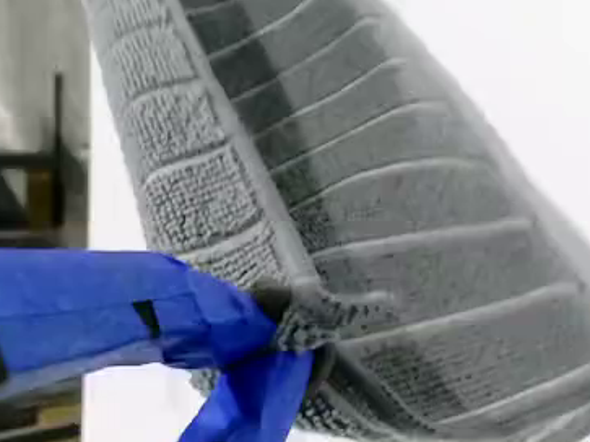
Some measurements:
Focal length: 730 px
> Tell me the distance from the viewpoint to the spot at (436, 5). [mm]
Around 254 millimeters.
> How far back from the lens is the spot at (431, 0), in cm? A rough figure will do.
Around 26 centimeters.
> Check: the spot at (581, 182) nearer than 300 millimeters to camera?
Yes.
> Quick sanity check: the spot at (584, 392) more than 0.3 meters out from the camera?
No.
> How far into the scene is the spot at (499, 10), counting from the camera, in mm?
Around 229 millimeters.
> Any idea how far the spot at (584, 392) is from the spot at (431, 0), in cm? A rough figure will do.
Around 14 centimeters.
